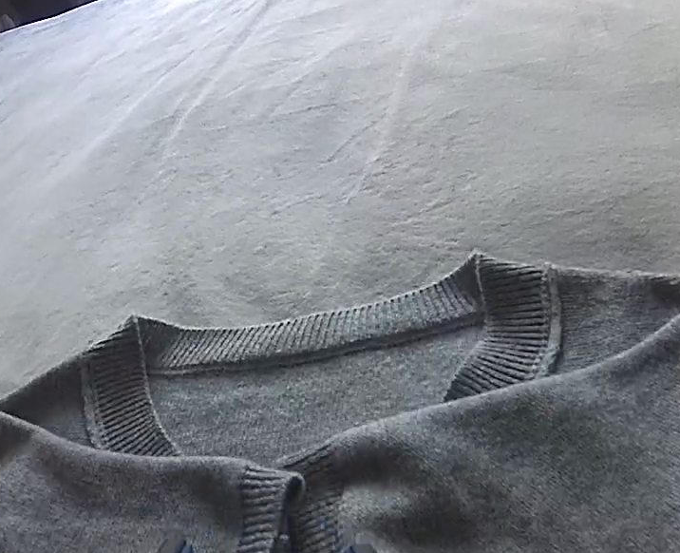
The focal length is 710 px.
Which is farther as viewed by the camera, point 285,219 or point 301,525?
point 285,219

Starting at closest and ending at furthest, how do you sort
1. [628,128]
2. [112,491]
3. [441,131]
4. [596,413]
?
1. [596,413]
2. [112,491]
3. [628,128]
4. [441,131]

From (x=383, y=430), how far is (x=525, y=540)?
0.06 meters

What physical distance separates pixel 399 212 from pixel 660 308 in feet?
0.45

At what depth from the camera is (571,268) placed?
24.6 centimetres

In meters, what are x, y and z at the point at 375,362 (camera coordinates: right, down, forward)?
(0.013, 0.031, 0.253)

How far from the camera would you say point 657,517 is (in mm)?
166

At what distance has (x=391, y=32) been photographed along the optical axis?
0.54 m

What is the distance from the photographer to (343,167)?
38.6 cm

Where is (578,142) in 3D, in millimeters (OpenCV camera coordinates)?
(116, -68, 328)

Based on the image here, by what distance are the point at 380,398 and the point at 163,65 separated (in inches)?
22.44

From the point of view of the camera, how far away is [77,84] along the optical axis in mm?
807

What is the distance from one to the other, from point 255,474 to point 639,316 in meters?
0.14

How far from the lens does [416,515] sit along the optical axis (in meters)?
0.19

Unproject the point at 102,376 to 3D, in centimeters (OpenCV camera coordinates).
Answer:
(-10.1, 4.1, 28.6)

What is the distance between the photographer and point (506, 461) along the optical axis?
0.20 meters

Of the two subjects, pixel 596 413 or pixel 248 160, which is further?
pixel 248 160

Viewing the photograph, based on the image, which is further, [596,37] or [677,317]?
[596,37]

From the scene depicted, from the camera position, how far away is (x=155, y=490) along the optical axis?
0.22m

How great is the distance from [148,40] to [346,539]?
790 mm

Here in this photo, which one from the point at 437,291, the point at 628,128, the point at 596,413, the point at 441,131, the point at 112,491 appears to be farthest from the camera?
the point at 441,131

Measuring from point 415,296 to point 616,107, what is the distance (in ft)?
0.55

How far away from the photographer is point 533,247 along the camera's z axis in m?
0.28
